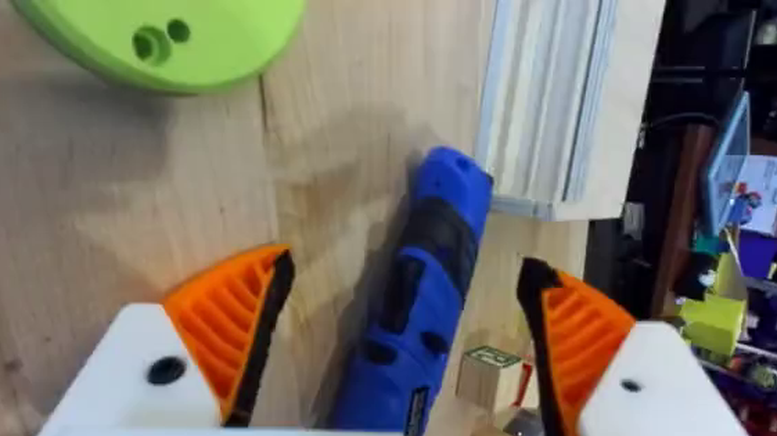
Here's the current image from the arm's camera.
Before the grasp: does the light wooden block at (489, 378) fit within a 0.8 inches grip aperture?
Answer:
no
What's the range from the camera to the light wooden block at (489, 378)?
Answer:
12.4 inches
